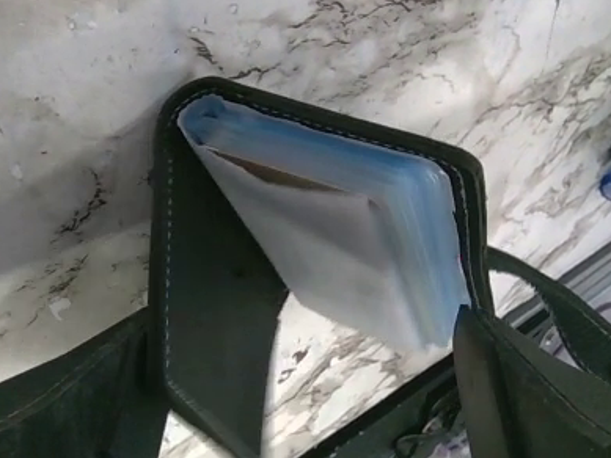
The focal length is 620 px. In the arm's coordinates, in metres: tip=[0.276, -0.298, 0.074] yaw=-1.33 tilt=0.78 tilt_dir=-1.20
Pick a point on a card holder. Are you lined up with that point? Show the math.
Card holder: at (217, 289)
Spot straight below the gripper: (231, 250)
Error right in the image: about -0.010 m
Error up in the image: about -0.004 m
Image right, in the arm's axes = (cos(yaw), sin(yaw)) = (cos(-1.33), sin(-1.33)) = (0.238, -0.971)
Image up, in the arm's axes = (-sin(yaw), cos(yaw)) = (0.971, 0.238)
Move = error right * image right + error up * image up = -0.010 * (0.238, -0.971) + (-0.004) * (0.971, 0.238) = (-0.006, 0.009) m
Target = tip + move = (0.276, -0.298) + (-0.006, 0.009) = (0.270, -0.289) m
Length of the move = sqrt((-0.006)^2 + 0.009^2) = 0.011 m
Lined up (within 0.02 m)? 0.011 < 0.02, so yes
